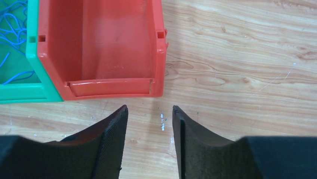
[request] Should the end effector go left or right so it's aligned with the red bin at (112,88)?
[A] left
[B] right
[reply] [A]
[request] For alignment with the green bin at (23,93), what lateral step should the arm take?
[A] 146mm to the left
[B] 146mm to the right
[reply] [A]
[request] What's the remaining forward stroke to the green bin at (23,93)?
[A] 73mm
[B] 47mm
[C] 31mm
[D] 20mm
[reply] [C]
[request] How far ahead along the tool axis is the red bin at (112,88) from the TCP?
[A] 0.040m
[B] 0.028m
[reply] [A]
